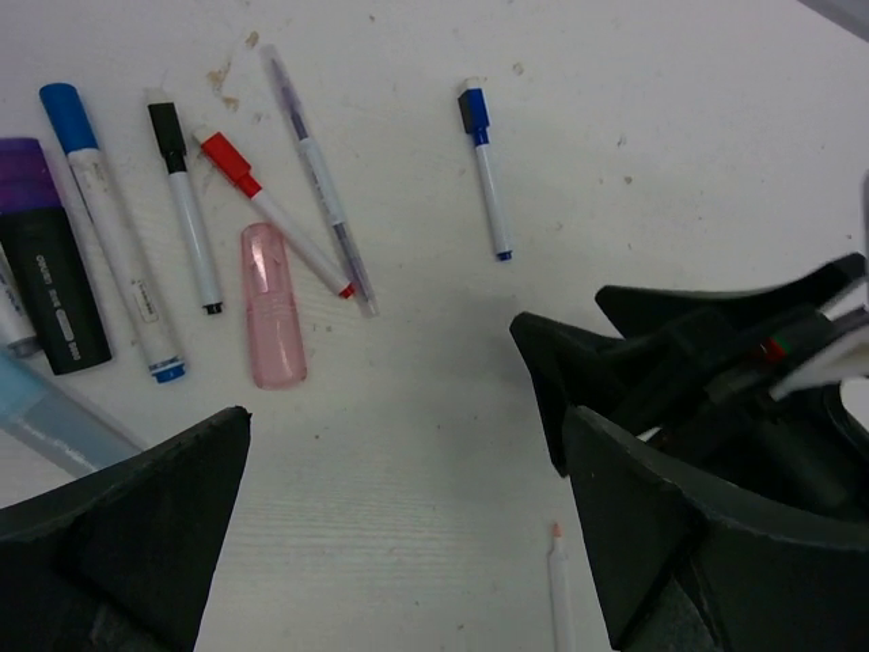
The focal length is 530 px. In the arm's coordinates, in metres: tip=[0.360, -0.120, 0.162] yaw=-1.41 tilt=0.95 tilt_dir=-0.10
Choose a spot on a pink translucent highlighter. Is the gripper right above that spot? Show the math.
Pink translucent highlighter: pixel (279, 367)
Where the gripper would land: (328, 390)
Gap right in the image ≈ -0.028 m
Gap up in the image ≈ 0.013 m
Image right, in the arm's axes = (cos(yaw), sin(yaw)) = (cos(-1.41), sin(-1.41)) = (0.160, -0.987)
Image up, in the arm's axes = (-sin(yaw), cos(yaw)) = (0.987, 0.160)
Move = gap right · image right + gap up · image up = -0.028 · (0.160, -0.987) + 0.013 · (0.987, 0.160) = (0.008, 0.030) m
New position = tip + move = (0.360, -0.120) + (0.008, 0.030) = (0.368, -0.090) m
Length of the move = √(0.008² + 0.030²) = 0.031 m
Lined up (within 0.02 m)? 0.031 ≥ 0.02, so no
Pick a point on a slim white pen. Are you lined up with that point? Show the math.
Slim white pen: pixel (61, 101)
Where the gripper would land: (328, 390)
Gap right in the image ≈ -0.126 m
Gap up in the image ≈ 0.132 m
Image right, in the arm's axes = (cos(yaw), sin(yaw)) = (cos(-1.41), sin(-1.41)) = (0.160, -0.987)
Image up, in the arm's axes = (-sin(yaw), cos(yaw)) = (0.987, 0.160)
Move = gap right · image right + gap up · image up = -0.126 · (0.160, -0.987) + 0.132 · (0.987, 0.160) = (0.110, 0.145) m
New position = tip + move = (0.360, -0.120) + (0.110, 0.145) = (0.470, 0.025) m
Length of the move = √(0.110² + 0.145²) = 0.182 m
Lined up (within 0.02 m)? 0.182 ≥ 0.02, so no
